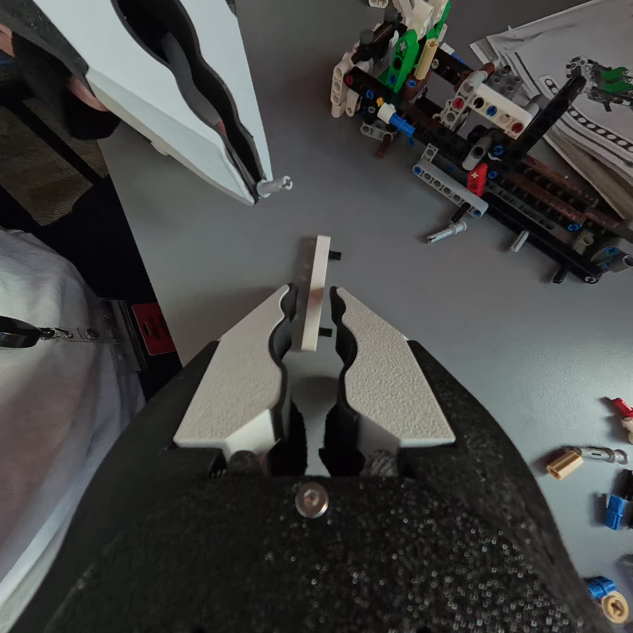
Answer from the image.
between the loose grey pin at [447, 232] and the spot at pixel [391, 508] which is further from camera loose grey pin at [447, 232]
How far does the camera sit from the white beam at [316, 274], in centimetres? Leave out the unit. 16
Which sits closer to the camera, the spot at pixel [579, 562] or the spot at pixel [336, 43], in this frame? spot at pixel [579, 562]
Which is at less depth: the spot at pixel [376, 175] or the spot at pixel [319, 300]? spot at pixel [319, 300]
What is the direct line distance between the spot at pixel [376, 175] and the white beam at [316, 274], in centimetres? Leave out the unit. 9
what is distance of the spot at pixel [350, 209] to the camera
Measure in centimetres. Leave out the unit. 17
From the camera, how far is the spot at pixel [212, 241], in centimetres? Leave out the unit. 16
What distance is there between the loose grey pin at [447, 232] and the spot at pixel [579, 562], in centimetres? Leave out the unit. 19
